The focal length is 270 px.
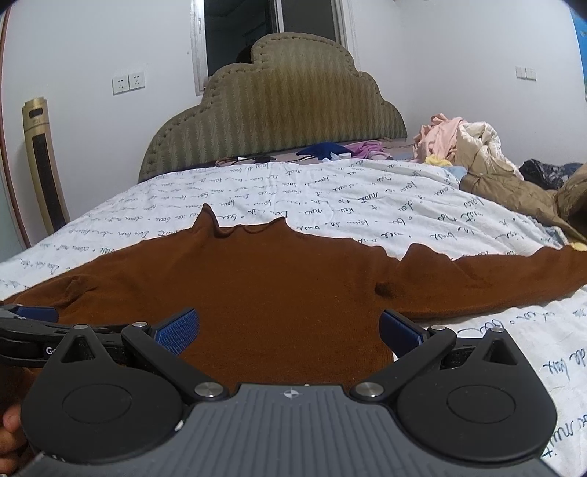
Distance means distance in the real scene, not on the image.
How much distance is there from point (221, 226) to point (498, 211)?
20.23 inches

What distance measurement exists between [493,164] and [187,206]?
93.3 centimetres

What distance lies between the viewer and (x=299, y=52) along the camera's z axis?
140.1cm

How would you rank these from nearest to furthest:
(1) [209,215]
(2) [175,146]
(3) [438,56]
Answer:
(1) [209,215]
(2) [175,146]
(3) [438,56]

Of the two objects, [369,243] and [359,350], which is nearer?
[359,350]

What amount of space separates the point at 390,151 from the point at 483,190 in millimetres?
1028

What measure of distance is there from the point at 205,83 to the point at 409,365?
1583mm

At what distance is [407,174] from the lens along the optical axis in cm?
65.3

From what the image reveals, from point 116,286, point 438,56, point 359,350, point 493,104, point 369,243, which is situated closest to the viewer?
point 359,350

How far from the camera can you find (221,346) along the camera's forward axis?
22.6 centimetres

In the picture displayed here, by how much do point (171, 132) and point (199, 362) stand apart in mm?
1315

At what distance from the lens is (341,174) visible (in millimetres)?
714

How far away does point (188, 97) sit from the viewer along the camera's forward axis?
4.022ft

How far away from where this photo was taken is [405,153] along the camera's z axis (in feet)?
4.69

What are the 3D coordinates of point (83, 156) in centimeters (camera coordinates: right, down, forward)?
(-103.6, -45.0, 102.0)

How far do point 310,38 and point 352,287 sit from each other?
178.2 cm

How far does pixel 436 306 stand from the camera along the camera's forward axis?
0.24 metres

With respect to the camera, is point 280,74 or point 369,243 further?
point 280,74

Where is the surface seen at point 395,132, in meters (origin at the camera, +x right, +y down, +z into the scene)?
(0.918, -0.995, 2.109)

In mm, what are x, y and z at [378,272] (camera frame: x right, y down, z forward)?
(103, 31, 306)

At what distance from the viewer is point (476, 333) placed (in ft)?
0.67

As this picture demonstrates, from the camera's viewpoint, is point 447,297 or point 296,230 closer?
point 447,297

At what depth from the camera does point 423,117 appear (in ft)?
6.62
